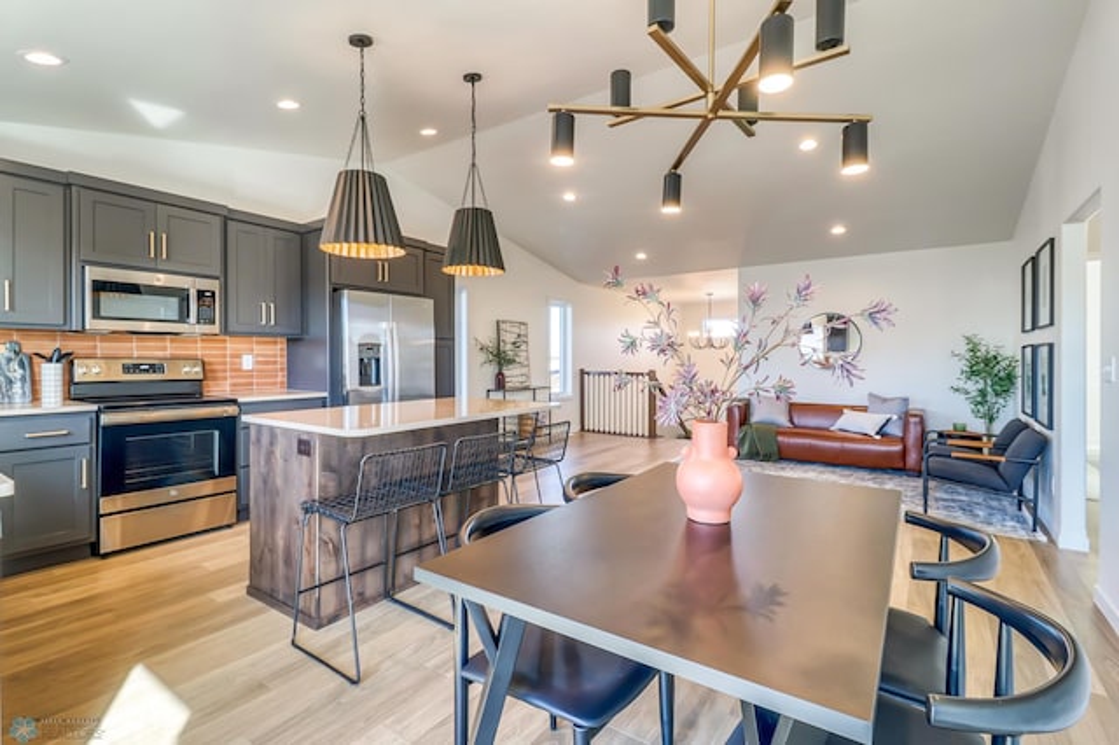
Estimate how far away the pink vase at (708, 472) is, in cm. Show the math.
Endpoints: (709, 421), (708, 525)
True span ~ 29.2 cm
Span in the image = sqrt((709 - 708)**2 + (525 - 421)**2) = 104 px
Focal length ~ 540 px
Depth = focal length * true span / span in the image = 540 * 29.2 / 104 = 151.6 cm
